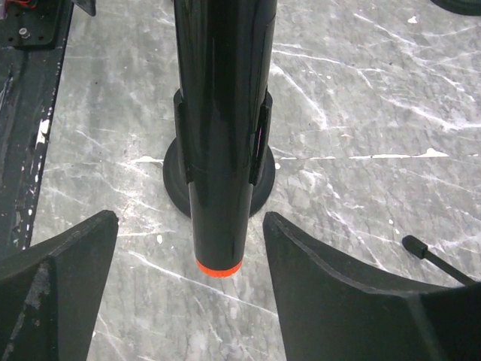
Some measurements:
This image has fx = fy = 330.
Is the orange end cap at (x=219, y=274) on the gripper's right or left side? Right, as far as I can tell.
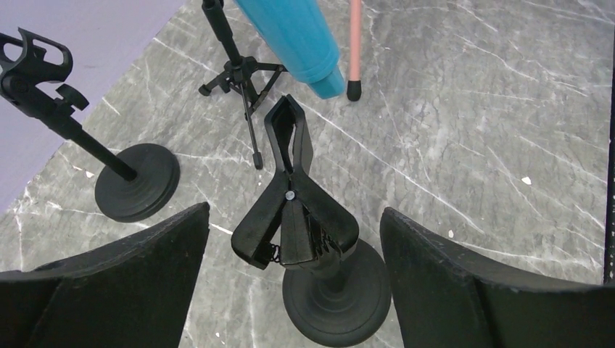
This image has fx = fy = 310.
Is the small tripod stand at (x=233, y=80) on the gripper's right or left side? Left, as far as I can tell.
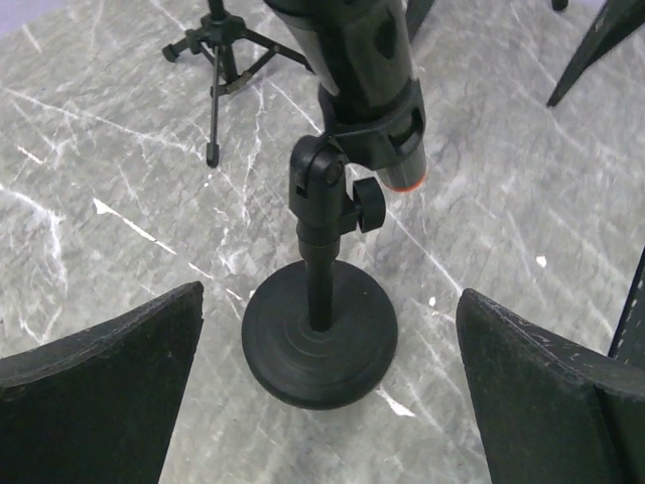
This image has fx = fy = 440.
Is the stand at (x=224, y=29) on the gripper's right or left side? Left, as far as I can tell.
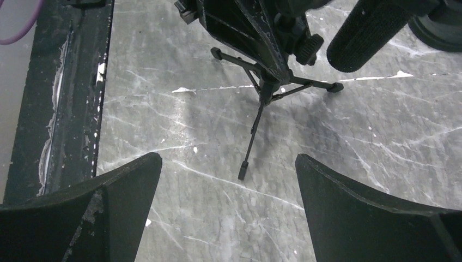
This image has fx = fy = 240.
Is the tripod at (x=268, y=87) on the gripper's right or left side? Right, as far as I can tell.
